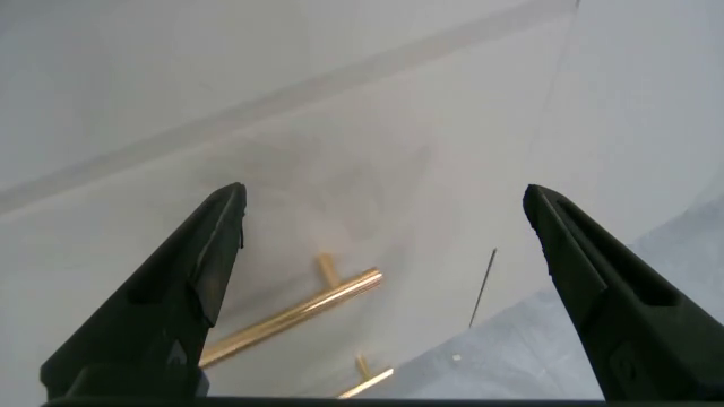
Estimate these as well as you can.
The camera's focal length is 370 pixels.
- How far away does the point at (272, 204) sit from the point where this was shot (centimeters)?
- around 22.3 centimeters
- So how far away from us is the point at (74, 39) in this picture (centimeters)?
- around 13.1 centimeters
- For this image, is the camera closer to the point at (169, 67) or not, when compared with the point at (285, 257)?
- yep
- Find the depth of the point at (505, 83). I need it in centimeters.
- around 24.9 centimeters
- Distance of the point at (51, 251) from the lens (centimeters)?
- around 17.7 centimeters
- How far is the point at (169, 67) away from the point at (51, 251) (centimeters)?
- around 10.9 centimeters
